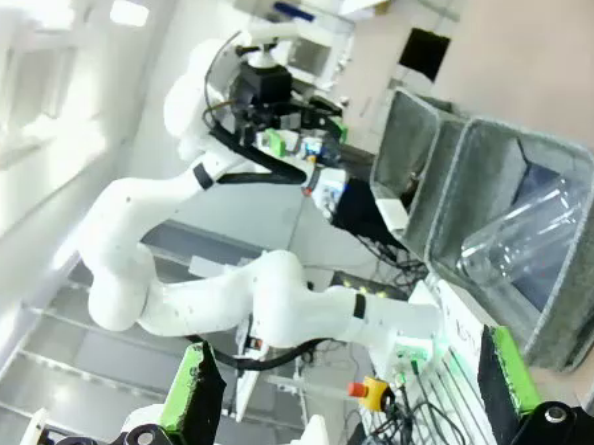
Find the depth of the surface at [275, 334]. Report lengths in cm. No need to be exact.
92 cm
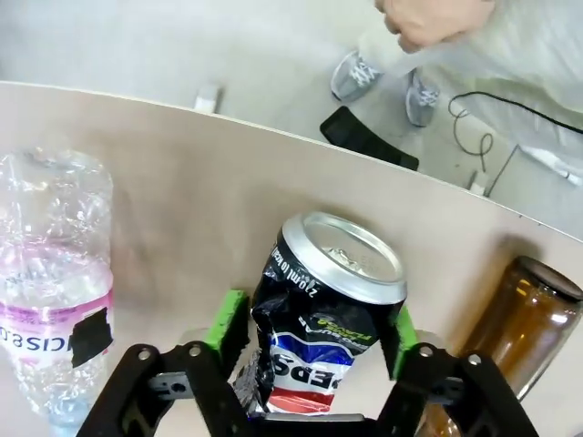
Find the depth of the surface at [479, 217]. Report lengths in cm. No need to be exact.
15 cm
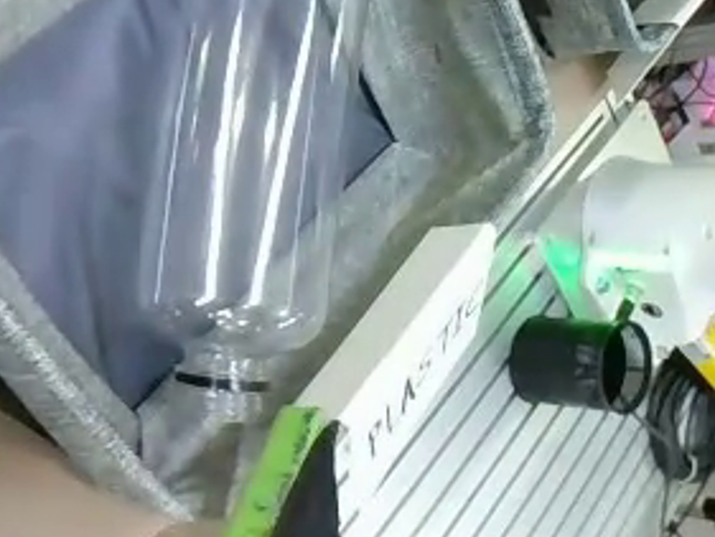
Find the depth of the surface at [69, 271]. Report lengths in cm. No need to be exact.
39 cm
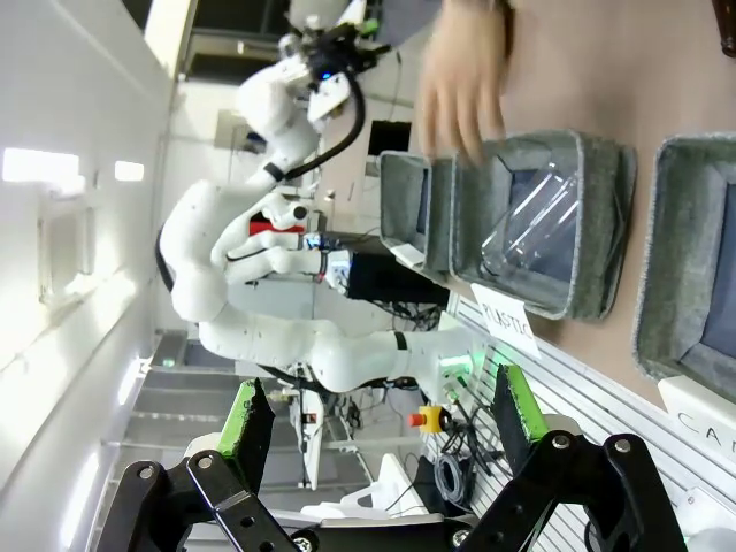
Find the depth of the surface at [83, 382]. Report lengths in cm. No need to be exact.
273 cm
